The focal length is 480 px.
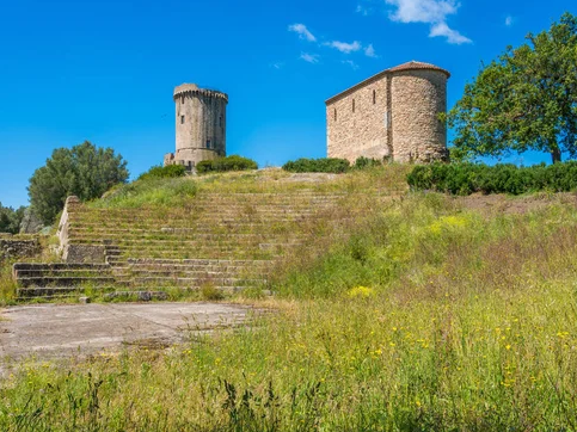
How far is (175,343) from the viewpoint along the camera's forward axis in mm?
4812

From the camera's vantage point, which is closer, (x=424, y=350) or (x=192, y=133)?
(x=424, y=350)

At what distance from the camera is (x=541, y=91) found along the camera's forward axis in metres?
25.3

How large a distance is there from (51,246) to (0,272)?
4954mm

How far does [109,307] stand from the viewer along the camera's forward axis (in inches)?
345

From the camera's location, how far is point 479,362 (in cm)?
318

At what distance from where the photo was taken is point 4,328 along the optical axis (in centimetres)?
587

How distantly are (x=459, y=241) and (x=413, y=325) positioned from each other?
6531 mm

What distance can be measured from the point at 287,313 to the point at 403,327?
2366mm

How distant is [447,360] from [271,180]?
22930mm

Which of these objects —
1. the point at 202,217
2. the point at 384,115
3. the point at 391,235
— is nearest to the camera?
the point at 391,235

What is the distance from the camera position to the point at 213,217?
16737mm

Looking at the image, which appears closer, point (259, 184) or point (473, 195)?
point (473, 195)

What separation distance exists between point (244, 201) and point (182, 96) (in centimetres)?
4603

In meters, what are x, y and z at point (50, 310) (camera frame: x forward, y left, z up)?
(8.11, 4.12, -1.65)

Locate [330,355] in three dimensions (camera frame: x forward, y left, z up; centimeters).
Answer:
(358, -31, -103)

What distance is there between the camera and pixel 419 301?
5.78 metres

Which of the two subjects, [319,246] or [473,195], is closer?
[319,246]

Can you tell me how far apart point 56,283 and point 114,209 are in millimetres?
6423

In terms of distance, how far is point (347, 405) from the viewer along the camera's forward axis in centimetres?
273

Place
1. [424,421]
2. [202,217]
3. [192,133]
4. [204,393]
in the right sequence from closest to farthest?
[424,421], [204,393], [202,217], [192,133]

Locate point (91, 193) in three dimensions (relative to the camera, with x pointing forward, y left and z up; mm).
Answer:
(40667, 17046, 1914)

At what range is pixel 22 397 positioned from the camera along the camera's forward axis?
274cm
